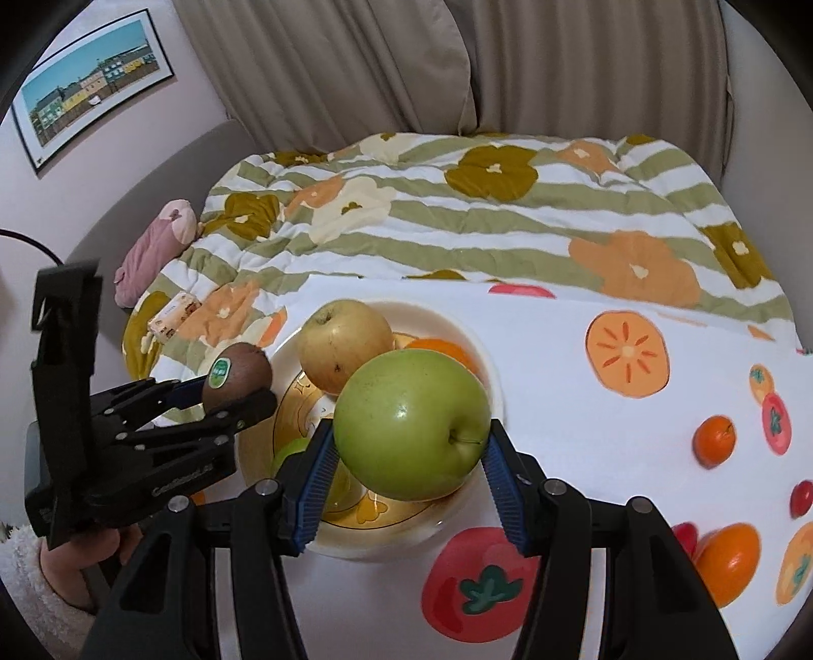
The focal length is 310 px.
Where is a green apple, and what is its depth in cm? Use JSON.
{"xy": [412, 422], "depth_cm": 8.6}
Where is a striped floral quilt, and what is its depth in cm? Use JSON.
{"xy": [483, 213], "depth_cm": 63.8}
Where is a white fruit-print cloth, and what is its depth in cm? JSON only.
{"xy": [585, 432], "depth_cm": 18.5}
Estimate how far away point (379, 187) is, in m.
0.791
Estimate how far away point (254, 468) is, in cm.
20.0
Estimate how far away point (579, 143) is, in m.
0.726
